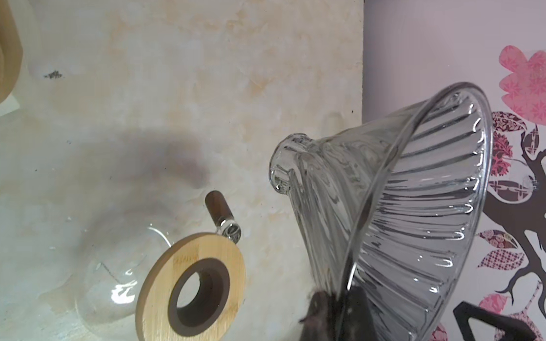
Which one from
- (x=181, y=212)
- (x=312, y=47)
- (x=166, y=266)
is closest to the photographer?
(x=166, y=266)

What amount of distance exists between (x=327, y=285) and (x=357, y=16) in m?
0.721

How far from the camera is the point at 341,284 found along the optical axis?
8.9 centimetres

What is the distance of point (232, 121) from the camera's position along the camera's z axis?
48.2 cm

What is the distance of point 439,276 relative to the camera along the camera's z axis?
153 millimetres

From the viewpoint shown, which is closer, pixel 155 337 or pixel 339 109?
pixel 155 337

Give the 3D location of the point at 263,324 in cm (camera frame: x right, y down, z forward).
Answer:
(-0.8, 22.4, 56.3)

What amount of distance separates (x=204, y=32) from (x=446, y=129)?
0.377 m

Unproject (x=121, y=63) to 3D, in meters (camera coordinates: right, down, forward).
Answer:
(-0.157, -0.109, 0.373)

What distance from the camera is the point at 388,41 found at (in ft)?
2.438

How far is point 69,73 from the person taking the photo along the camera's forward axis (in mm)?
344

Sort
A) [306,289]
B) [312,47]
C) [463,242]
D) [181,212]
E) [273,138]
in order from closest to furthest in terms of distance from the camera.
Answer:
[463,242]
[181,212]
[273,138]
[312,47]
[306,289]

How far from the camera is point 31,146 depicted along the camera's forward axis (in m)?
0.333

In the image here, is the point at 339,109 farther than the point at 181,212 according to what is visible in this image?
Yes

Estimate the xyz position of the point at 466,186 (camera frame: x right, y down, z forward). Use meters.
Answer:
(0.094, 0.008, 0.147)

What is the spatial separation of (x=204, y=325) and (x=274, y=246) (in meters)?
0.244

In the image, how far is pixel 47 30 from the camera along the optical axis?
0.329 meters

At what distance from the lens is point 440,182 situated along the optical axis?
148 millimetres

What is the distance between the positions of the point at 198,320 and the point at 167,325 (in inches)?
1.26

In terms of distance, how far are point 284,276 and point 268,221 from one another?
10.4cm

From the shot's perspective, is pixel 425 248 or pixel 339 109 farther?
pixel 339 109

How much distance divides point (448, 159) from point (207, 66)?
0.366 metres

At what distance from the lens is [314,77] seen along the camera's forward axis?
602 millimetres
